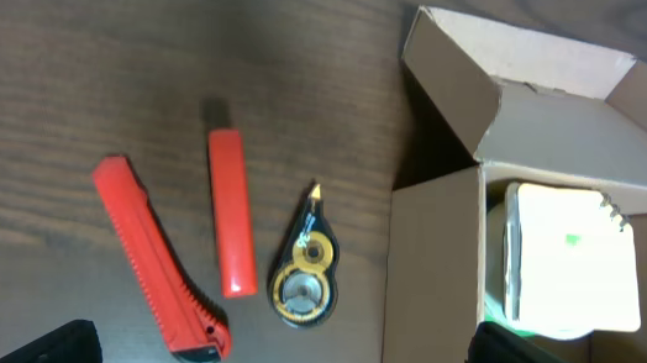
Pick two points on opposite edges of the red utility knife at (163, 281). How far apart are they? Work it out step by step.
True size ≈ 14.2 cm
Edge pixels: (97, 168), (211, 362)
Size in the image = sqrt((211 - 97)^2 + (362 - 168)^2) = 225 px
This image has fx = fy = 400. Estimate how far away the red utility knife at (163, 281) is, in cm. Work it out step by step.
Distance = focal length * true size / size in the image = 400 * 14.2 / 225 = 25.2 cm
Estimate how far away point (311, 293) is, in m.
0.273
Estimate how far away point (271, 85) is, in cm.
29.4
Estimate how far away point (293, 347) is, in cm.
27.8
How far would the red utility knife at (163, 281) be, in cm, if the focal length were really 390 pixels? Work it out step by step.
Distance = focal length * true size / size in the image = 390 * 14.2 / 225 = 24.6 cm
